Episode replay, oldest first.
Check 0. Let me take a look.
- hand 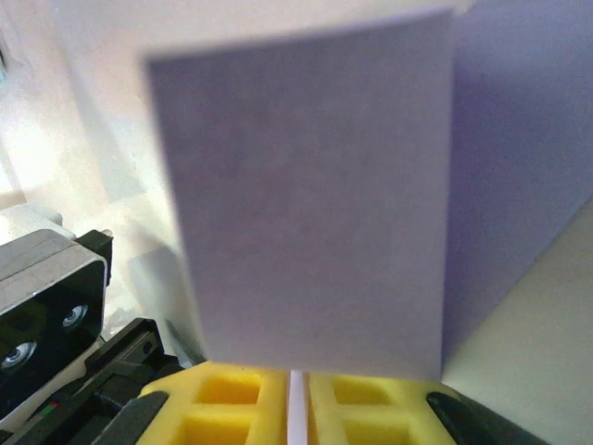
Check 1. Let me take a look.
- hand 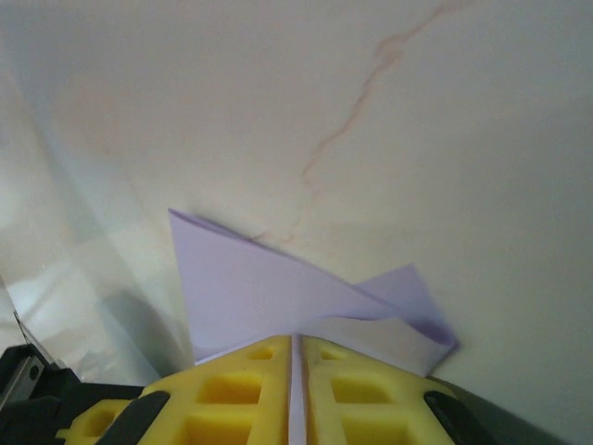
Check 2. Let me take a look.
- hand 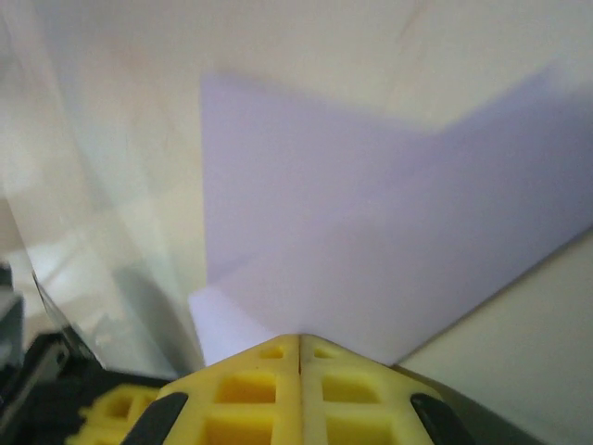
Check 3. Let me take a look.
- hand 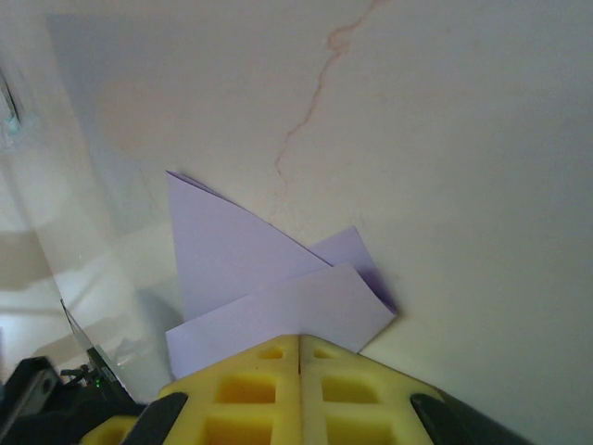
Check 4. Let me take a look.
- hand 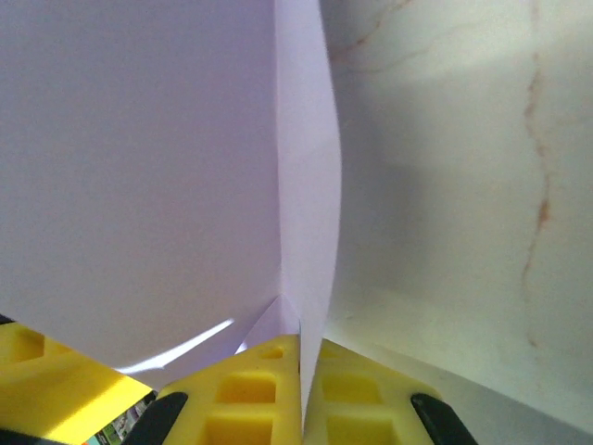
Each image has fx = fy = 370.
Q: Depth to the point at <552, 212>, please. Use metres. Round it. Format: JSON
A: {"answer_m": 0.05}
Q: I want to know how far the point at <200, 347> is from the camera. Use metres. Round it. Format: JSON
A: {"answer_m": 0.11}
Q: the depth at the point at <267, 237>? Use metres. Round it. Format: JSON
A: {"answer_m": 0.09}
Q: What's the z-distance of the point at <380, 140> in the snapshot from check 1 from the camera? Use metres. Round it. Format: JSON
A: {"answer_m": 0.06}
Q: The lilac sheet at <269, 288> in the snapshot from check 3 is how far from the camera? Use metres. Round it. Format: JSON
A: {"answer_m": 0.10}
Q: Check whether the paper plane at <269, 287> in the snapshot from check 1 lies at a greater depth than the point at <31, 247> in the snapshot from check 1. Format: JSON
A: {"answer": false}
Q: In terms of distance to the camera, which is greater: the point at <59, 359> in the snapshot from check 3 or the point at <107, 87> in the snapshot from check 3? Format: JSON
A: {"answer": "point at <59, 359> in the snapshot from check 3"}
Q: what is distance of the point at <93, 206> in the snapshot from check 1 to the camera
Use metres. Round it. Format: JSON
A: {"answer_m": 0.17}
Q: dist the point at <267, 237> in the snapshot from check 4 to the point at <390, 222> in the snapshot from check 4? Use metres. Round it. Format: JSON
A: {"answer_m": 0.04}
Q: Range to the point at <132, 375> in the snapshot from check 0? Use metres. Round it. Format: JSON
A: {"answer_m": 0.14}
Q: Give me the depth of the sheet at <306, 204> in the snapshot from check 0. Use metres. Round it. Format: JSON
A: {"answer_m": 0.05}
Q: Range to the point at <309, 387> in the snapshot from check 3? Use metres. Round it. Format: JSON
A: {"answer_m": 0.07}
